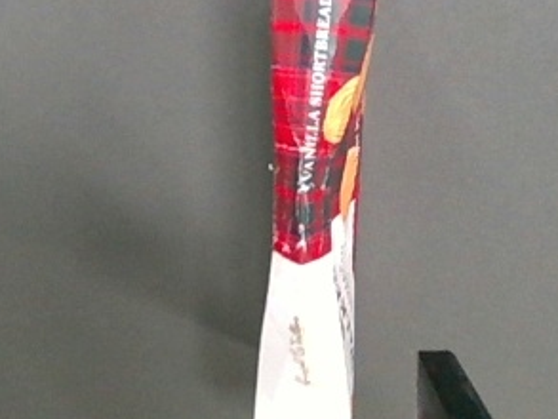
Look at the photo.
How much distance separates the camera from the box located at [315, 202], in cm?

~28.5 centimetres

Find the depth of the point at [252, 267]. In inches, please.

~15.8 inches

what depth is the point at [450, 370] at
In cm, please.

~14.0 centimetres

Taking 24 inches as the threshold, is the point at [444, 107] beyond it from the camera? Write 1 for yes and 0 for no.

0

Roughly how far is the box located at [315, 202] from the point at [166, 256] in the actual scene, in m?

~0.142 metres

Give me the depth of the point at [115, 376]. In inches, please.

~16.6 inches

